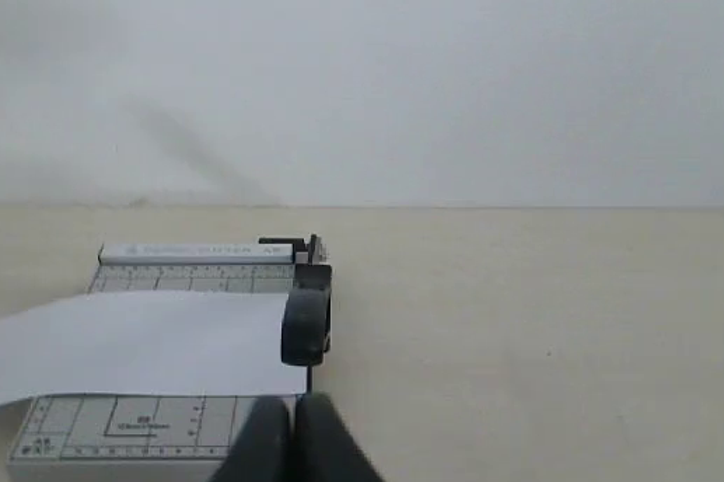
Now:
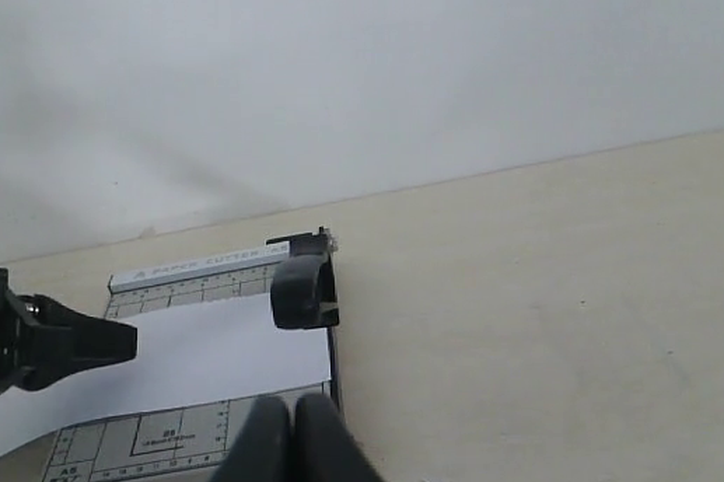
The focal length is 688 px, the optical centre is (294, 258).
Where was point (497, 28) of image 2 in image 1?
[514, 72]
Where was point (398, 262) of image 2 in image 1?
[381, 280]
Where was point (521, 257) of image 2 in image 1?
[497, 297]
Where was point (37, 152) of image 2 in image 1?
[42, 106]
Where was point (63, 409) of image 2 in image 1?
[42, 378]
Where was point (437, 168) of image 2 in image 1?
[431, 192]
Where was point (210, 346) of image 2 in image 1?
[193, 339]
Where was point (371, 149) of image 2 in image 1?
[372, 162]
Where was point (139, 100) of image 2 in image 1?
[154, 74]
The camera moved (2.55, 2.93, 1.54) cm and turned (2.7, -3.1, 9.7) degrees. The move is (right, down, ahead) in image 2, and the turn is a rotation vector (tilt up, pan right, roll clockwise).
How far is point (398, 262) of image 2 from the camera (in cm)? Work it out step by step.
In image 1: (381, 280)
Lens distortion: small
Without the rotation = (381, 280) rotated by (-2.7, 3.1, -9.7) degrees = (424, 294)
Parallax in y = 294 - 262 = 32 px
Pixels from centre = 294 - 258 = 36 px
Depth = (focal length · move down - pixels from centre · move ahead) / parallax = (688 · 2.93 - 36 · 1.54) / 32 = (2015.84 - 55.44) / 32 = 1960.4 / 32 = 61.3 cm
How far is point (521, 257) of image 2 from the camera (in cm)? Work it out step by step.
In image 1: (497, 297)
Lens distortion: small
Without the rotation = (497, 297) rotated by (-2.7, 3.1, -9.7) degrees = (545, 292)
Parallax in y = 292 - 257 = 35 px
Pixels from centre = 292 - 258 = 34 px
Depth = (focal length · move down - pixels from centre · move ahead) / parallax = (688 · 2.93 - 34 · 1.54) / 35 = (2015.84 - 52.36) / 35 = 1963.48 / 35 = 56.1 cm
